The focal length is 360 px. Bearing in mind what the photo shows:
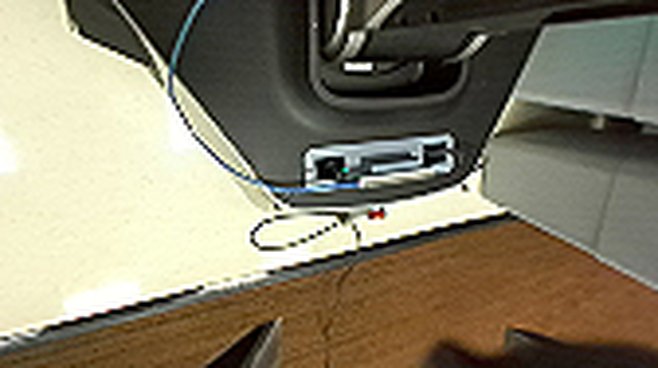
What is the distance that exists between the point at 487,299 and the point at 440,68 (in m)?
0.98

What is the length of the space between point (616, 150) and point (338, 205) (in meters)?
0.68

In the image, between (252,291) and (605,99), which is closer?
(605,99)

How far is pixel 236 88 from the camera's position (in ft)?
1.25

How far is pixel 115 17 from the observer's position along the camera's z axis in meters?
0.36

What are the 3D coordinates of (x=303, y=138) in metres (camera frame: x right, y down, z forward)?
(-0.030, -0.053, 0.417)

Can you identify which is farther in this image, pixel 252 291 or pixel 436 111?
pixel 252 291

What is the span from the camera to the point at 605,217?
2.370ft

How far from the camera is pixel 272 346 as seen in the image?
0.396 feet

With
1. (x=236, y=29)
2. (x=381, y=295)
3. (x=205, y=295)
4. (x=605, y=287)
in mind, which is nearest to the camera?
(x=236, y=29)

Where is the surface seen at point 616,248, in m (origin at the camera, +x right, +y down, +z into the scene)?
(0.573, 0.129, 0.706)

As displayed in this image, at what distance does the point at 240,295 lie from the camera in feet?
2.81

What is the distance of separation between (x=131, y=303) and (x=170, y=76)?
0.60 m

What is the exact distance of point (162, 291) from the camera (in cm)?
77.3

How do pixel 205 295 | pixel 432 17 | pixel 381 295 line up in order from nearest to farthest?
pixel 432 17 < pixel 205 295 < pixel 381 295

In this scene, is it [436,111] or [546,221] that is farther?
[546,221]

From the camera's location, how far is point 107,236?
2.308 ft

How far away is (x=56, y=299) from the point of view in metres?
0.70

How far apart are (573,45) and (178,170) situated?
84.9 cm

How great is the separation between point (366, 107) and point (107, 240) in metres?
0.60

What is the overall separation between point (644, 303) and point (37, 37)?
2.30 meters

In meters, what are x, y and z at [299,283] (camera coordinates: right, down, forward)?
(-0.075, 0.256, 0.909)

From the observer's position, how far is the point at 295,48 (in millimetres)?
383
